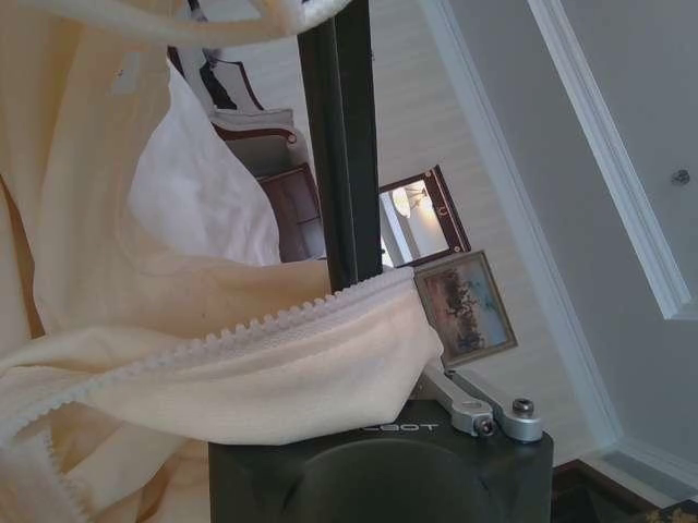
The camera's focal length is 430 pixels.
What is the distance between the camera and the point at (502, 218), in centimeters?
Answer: The camera is 352 cm from the point at (502, 218).
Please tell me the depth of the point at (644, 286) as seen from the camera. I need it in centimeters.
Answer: Roughly 252 cm from the viewpoint.
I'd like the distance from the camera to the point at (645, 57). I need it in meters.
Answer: The depth is 2.14 m.
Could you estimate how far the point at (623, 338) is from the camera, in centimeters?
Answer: It's 289 cm away.
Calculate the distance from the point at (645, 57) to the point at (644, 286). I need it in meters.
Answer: Roughly 1.27 m.
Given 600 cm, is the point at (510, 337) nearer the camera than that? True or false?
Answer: true
